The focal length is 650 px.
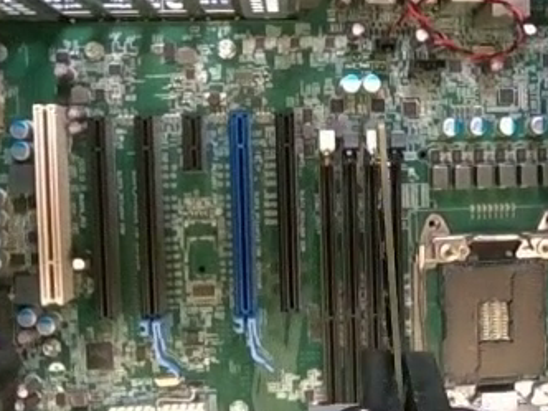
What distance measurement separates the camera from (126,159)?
0.995ft

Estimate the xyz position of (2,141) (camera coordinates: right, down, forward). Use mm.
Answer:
(-121, -29, 304)

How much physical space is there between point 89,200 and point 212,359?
91mm

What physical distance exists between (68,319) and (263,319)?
0.290 ft

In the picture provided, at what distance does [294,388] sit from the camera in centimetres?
30.7

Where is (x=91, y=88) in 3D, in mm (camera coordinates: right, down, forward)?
(-81, -53, 302)

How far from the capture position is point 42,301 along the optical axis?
292 mm

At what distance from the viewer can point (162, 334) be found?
0.303 m

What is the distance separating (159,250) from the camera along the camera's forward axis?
299 millimetres

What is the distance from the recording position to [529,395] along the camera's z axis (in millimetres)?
301

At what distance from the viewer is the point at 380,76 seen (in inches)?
11.72

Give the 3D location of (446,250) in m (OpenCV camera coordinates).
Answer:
(0.080, 0.021, 0.297)

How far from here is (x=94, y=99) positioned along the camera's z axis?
30.2cm

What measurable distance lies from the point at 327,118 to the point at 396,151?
36 mm

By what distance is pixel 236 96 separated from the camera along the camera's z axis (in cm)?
30.1

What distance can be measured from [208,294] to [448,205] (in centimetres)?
11.9

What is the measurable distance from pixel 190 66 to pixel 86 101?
0.049 m

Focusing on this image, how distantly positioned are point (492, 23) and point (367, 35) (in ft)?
0.195
